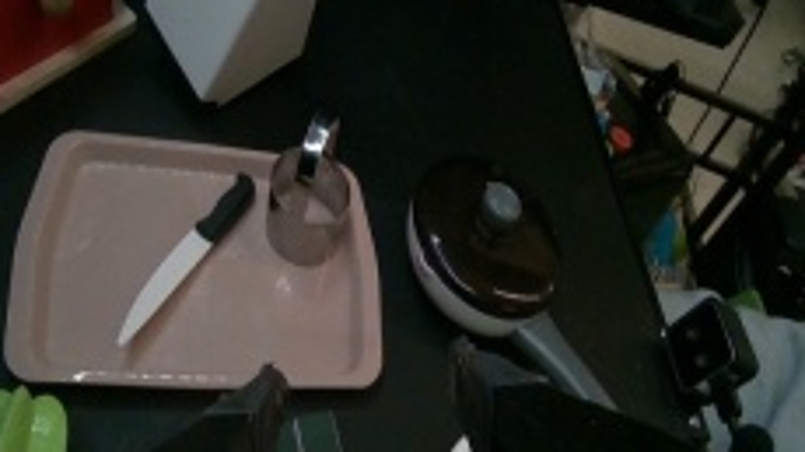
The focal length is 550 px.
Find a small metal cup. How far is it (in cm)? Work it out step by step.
Position in the image: (309, 204)
Edges: (271, 190), (348, 190)
Apparent span = 348 - 271 = 77 px
Physical span ≈ 5.4 cm
Distance = focal length * physical span / apparent span = 550 * 5.4 / 77 = 38.6 cm
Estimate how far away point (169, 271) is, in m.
0.360
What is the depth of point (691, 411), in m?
0.428
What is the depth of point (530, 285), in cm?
38.7
